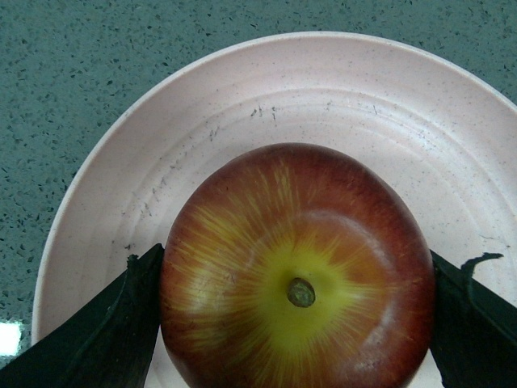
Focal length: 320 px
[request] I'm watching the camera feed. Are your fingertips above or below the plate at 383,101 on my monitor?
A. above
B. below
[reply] B
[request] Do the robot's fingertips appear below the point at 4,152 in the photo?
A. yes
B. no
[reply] A
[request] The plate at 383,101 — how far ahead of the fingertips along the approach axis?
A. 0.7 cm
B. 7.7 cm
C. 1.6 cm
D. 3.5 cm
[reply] B
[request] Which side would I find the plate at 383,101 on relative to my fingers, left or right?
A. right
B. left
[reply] A
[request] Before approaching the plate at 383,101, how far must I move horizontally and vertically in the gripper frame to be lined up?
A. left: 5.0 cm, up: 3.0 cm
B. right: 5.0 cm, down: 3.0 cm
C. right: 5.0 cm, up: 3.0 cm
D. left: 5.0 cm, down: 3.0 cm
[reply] C
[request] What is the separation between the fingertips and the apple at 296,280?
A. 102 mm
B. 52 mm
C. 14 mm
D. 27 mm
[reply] D
